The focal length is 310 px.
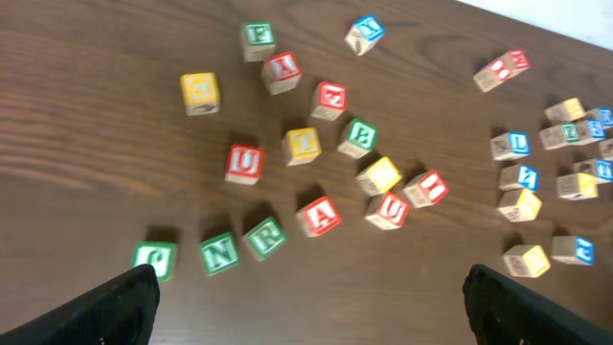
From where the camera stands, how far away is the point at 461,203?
1.286 ft

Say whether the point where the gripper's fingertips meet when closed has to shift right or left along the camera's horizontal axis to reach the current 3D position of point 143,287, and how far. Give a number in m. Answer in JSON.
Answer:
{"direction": "left", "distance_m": 0.047}

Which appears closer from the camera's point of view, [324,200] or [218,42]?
[324,200]

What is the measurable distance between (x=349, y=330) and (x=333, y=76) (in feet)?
0.943

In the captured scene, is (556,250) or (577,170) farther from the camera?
(577,170)

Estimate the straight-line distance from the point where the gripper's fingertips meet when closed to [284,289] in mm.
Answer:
229

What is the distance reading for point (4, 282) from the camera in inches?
9.76

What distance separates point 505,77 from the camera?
0.428 meters

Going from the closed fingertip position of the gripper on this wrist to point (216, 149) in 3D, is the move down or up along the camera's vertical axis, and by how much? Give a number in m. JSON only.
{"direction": "up", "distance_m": 0.058}

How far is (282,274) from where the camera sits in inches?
12.22

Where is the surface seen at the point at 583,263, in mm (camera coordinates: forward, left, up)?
(393, -350, -115)

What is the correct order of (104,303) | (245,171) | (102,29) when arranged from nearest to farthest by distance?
(104,303) → (245,171) → (102,29)

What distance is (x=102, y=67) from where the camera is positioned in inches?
12.12

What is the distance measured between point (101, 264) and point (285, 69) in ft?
0.832

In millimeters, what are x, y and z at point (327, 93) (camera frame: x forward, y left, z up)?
(338, -19, 87)

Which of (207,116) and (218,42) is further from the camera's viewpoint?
(218,42)

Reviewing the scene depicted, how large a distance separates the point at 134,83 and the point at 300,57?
0.184 meters

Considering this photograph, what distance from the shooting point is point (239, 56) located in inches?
13.88

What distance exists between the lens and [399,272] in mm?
346

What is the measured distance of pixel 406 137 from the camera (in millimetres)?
392

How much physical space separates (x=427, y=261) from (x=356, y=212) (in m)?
0.103

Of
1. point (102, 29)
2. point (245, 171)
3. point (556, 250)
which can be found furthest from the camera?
point (556, 250)

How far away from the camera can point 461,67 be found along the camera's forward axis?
0.451m

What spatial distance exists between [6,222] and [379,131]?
373 millimetres

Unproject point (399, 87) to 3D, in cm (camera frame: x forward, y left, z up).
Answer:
(40.8, -11.9, 11.2)

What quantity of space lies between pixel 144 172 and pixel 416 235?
30.0cm

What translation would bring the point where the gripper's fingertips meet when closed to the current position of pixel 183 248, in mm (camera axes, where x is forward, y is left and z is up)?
(195, 117, -37)
